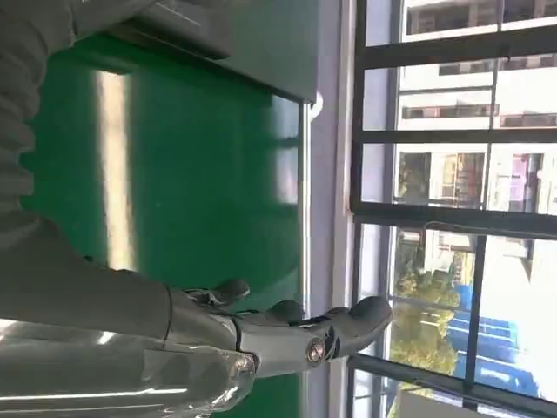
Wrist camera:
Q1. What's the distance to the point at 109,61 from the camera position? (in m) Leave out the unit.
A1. 0.387

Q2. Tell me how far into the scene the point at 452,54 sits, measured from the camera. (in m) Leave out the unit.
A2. 2.083

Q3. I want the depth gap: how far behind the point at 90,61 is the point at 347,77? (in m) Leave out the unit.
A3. 1.897

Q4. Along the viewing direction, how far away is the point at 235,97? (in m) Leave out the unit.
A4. 0.565

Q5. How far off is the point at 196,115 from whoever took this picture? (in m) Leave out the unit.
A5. 0.499

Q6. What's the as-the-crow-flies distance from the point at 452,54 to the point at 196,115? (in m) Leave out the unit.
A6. 2.066

